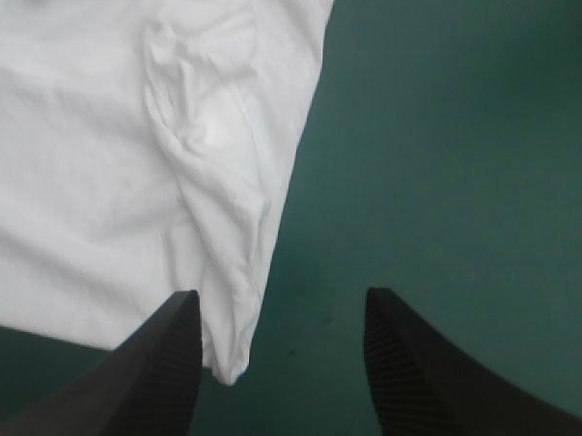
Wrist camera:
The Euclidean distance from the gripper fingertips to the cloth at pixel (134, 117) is 25.8 cm.
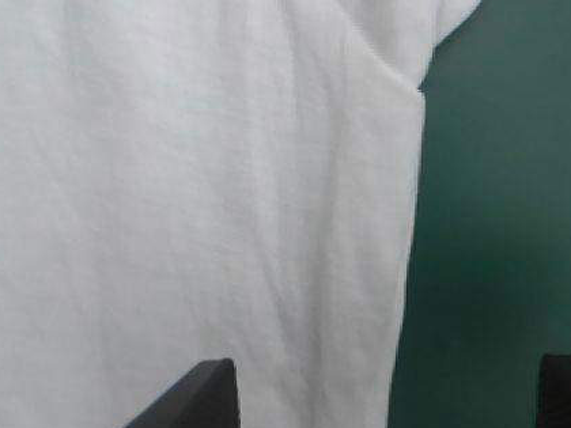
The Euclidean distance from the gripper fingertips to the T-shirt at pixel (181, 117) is 9.0 cm.
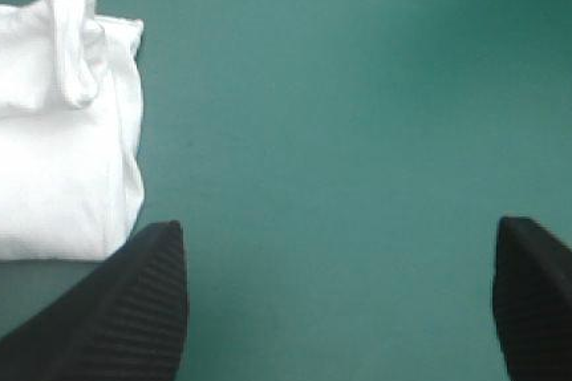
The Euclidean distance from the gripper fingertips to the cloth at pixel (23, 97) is 27.6 cm.
